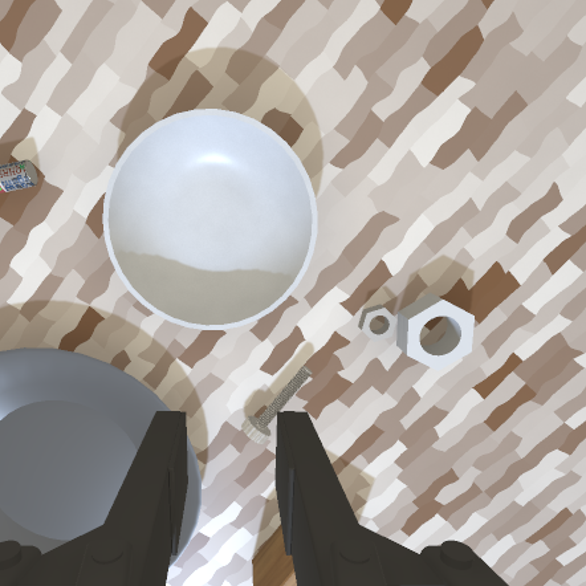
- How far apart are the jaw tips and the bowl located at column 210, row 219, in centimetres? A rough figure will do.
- 19 centimetres.
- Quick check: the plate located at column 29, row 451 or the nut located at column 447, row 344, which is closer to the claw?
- The nut.
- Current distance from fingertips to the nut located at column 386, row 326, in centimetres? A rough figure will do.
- 20 centimetres.
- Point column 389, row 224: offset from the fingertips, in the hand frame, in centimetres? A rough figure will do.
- Right: 9 centimetres, up: 5 centimetres and forward: 18 centimetres.
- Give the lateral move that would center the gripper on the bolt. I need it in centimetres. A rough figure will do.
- Right: 2 centimetres.
